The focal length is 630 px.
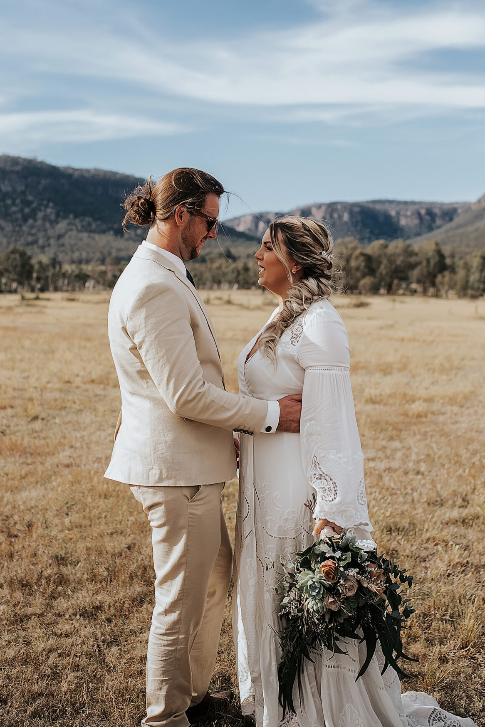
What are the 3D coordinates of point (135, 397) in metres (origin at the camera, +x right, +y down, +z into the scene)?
(-0.56, 0.17, 3.30)

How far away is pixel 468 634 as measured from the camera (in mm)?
4796

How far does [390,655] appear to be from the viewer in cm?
330

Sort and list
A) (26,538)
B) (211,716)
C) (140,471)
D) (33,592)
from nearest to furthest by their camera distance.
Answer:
(140,471)
(211,716)
(33,592)
(26,538)

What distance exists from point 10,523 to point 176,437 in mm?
4342

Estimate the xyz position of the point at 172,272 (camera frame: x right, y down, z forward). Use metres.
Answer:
(-0.35, -0.46, 3.09)

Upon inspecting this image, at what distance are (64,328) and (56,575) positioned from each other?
25.6m

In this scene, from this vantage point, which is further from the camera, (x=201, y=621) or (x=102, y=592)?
(x=102, y=592)

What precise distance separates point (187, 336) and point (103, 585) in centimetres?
331

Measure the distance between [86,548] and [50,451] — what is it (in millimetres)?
3568

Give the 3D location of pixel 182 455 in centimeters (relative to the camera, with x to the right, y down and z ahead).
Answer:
(-30, 45, 321)

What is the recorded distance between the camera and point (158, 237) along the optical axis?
10.5 feet

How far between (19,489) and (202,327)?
5509 mm

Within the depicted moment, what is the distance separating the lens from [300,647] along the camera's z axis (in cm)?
335

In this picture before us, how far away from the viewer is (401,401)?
1333cm

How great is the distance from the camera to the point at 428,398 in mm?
13742

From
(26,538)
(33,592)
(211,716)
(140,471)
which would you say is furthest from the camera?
(26,538)

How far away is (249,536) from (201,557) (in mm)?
306

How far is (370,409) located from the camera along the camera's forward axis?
12574mm

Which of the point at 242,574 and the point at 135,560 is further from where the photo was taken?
the point at 135,560

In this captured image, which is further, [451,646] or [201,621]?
[451,646]

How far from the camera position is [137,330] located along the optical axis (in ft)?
9.98

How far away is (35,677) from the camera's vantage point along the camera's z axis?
14.1 feet
